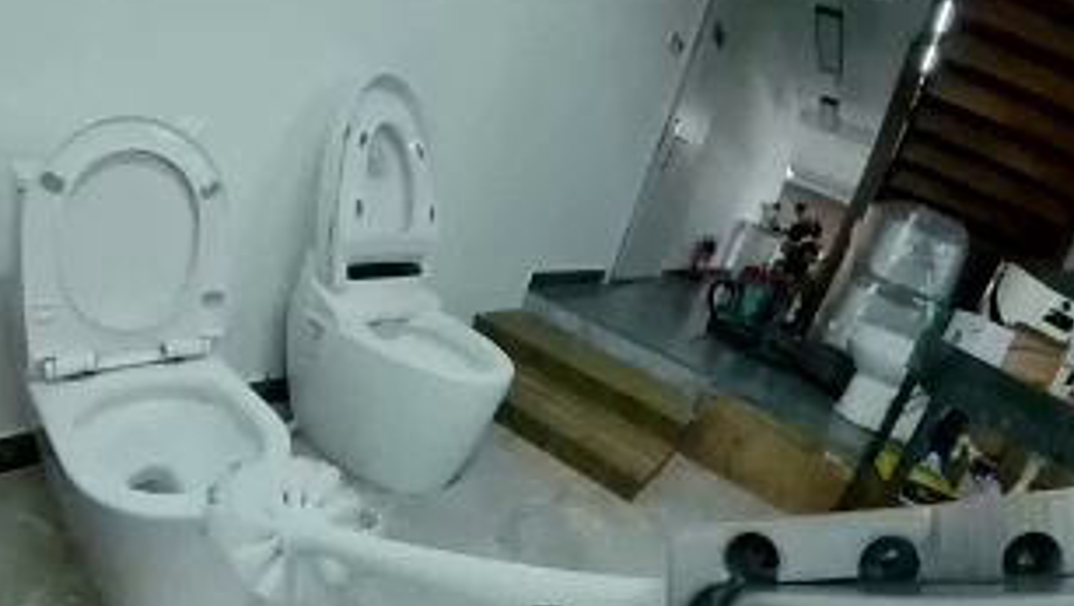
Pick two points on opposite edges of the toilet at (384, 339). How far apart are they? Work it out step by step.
Physical size ≈ 87.0 cm
Edge pixels: (321, 161), (436, 484)
Size in pixels = √((436 − 321)² + (484 − 161)²) = 343 px
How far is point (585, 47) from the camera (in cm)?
205.4
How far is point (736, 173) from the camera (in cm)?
483.7
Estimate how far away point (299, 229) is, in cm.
134.6
